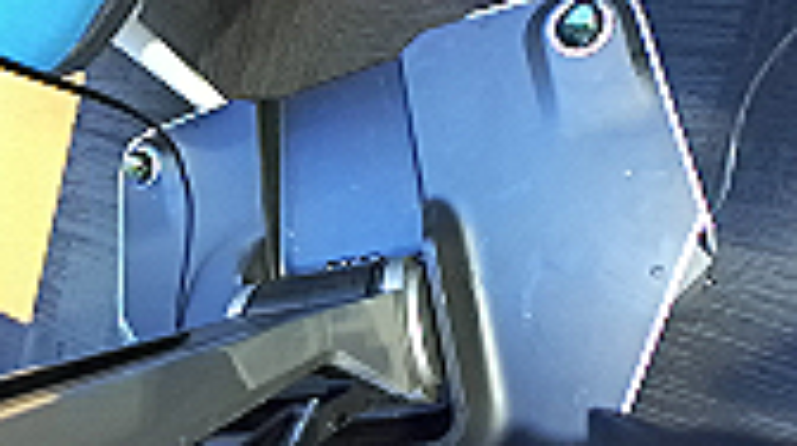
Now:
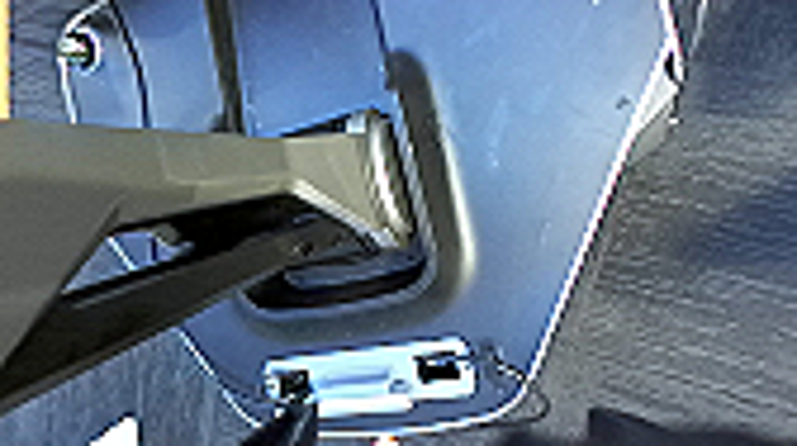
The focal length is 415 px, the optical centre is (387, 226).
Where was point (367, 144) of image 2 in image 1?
[404, 298]
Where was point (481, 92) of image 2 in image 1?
[515, 246]
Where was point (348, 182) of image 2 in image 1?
[386, 349]
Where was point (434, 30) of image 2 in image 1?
[470, 183]
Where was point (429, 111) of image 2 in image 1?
[462, 258]
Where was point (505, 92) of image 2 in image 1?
[538, 248]
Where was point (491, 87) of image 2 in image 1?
[524, 242]
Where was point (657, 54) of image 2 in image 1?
[690, 228]
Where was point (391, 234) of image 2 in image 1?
[421, 390]
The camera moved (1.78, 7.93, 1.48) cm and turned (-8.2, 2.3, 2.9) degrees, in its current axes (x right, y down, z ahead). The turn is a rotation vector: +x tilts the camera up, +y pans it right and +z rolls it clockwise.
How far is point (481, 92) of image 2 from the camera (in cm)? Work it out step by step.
In image 1: (515, 246)
Lens distortion: small
Corrected for the turn = (515, 246) rotated by (8.2, -2.3, -2.9) degrees = (497, 181)
Parallax in y = 181 - 92 = 89 px
Pixels from centre = 181 - 226 = -45 px
Depth = (focal length * move down - pixels from centre * move ahead) / parallax = (415 * 7.93 - (-45) * 1.48) / 89 = (3290.95 - (-66.6)) / 89 = 3357.55 / 89 = 37.7 cm
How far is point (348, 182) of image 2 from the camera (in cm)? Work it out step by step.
In image 1: (386, 349)
Lens distortion: small
Corrected for the turn = (386, 349) rotated by (8.2, -2.3, -2.9) degrees = (374, 287)
Parallax in y = 287 - 182 = 105 px
Pixels from centre = 287 - 226 = 61 px
Depth = (focal length * move down - pixels from centre * move ahead) / parallax = (415 * 7.93 - 61 * 1.48) / 105 = (3290.95 - 90.28) / 105 = 3200.67 / 105 = 30.5 cm
